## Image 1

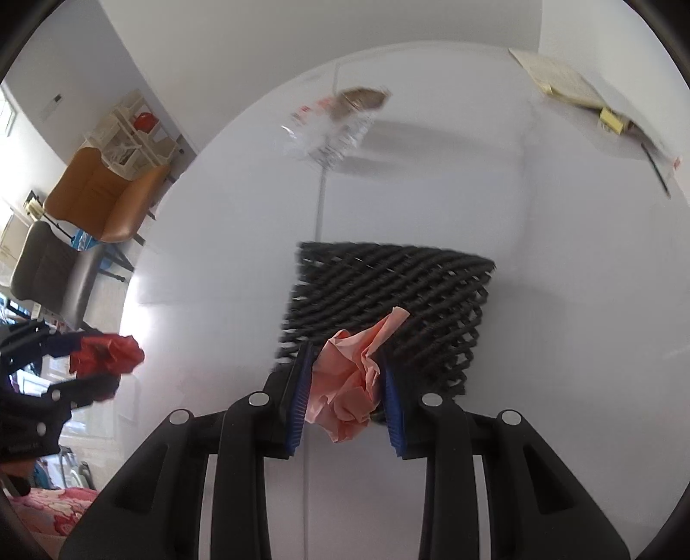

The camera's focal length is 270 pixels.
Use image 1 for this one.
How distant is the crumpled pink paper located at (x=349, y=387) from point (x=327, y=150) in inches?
9.0 inches
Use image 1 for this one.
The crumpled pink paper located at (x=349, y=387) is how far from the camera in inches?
4.0 inches
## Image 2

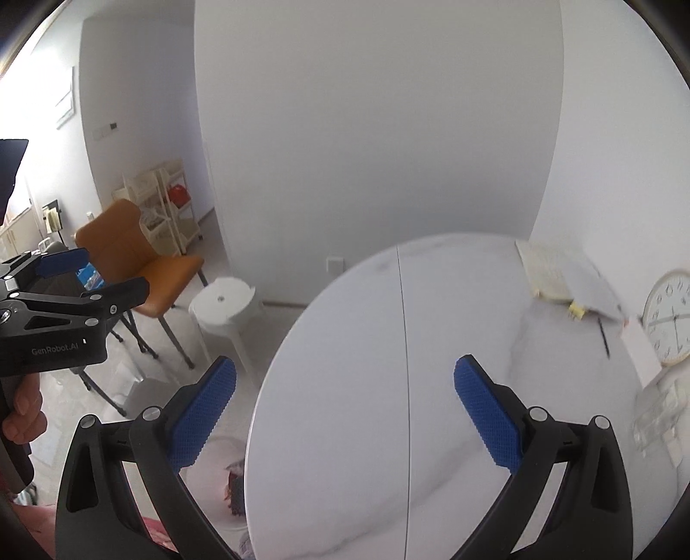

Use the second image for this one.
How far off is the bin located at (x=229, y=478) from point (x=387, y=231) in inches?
47.2 inches
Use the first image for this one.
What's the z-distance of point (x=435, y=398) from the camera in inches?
3.3 inches
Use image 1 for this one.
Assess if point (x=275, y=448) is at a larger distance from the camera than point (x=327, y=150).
no
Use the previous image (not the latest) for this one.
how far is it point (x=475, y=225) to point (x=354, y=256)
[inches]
4.2 inches
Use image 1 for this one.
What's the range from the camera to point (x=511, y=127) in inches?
9.5 inches
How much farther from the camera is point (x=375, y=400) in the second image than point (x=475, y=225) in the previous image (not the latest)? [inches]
8.0 inches
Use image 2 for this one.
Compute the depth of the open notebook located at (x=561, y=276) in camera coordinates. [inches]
23.5 inches
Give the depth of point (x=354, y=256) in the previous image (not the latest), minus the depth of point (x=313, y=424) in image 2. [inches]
-7.6 inches
